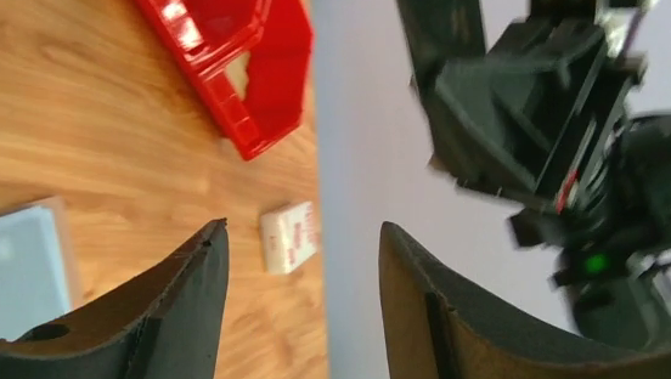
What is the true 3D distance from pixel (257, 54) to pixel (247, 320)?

29.4 cm.

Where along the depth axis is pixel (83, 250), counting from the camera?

32.8 cm.

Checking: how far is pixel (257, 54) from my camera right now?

59.2 cm.

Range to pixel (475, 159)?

24.2 cm.

